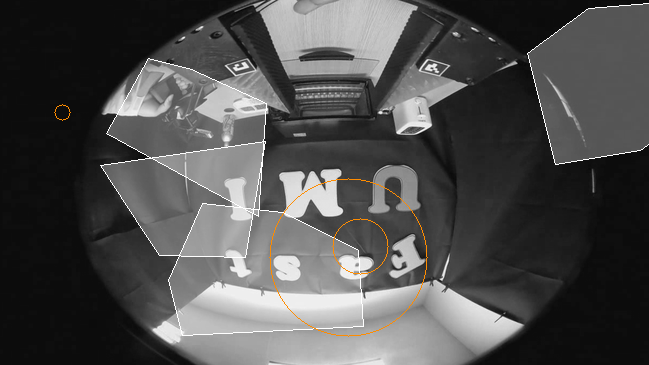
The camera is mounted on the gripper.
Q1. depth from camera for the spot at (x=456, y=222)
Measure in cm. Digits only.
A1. 72.5

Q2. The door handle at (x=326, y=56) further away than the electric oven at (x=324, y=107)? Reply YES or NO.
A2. NO.

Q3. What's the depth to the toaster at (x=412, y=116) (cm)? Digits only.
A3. 52.7

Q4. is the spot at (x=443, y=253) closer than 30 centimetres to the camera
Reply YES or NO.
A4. NO.

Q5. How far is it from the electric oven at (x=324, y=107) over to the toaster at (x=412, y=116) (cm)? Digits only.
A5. 33.4

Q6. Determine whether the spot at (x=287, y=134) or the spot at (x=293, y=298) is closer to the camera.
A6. spot at (x=287, y=134)

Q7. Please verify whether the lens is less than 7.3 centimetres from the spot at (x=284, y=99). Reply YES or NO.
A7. NO.

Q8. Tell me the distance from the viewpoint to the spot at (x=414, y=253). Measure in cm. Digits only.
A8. 87.7

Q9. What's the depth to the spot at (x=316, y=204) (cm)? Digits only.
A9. 87.1

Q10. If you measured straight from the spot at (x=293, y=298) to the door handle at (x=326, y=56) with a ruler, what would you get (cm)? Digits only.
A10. 163.8

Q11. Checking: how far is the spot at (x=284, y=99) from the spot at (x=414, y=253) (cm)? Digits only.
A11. 111.9

